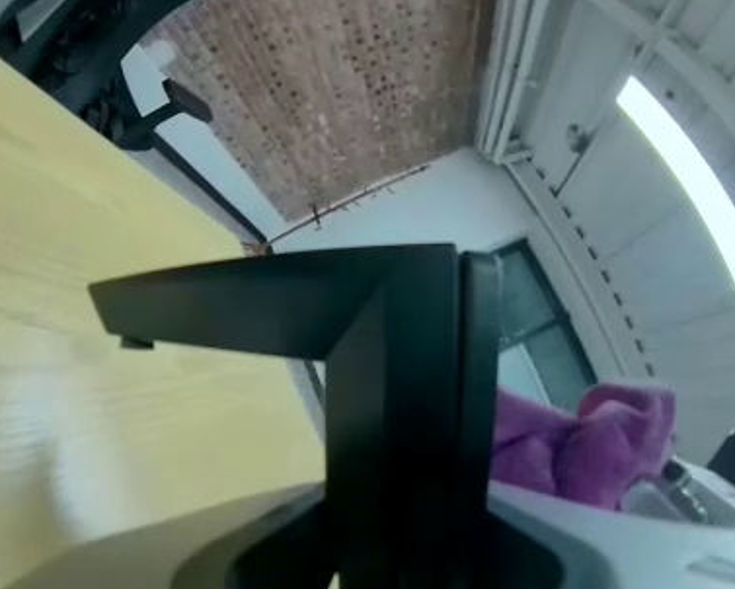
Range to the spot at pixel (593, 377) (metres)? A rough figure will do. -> 2.2 meters
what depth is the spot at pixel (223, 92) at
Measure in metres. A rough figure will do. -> 1.5 meters
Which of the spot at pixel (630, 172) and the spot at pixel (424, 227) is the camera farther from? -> The spot at pixel (424, 227)
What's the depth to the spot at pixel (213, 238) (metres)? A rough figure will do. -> 0.4 meters
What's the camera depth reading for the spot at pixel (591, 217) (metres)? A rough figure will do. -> 2.0 meters
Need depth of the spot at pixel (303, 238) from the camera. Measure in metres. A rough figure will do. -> 2.8 meters
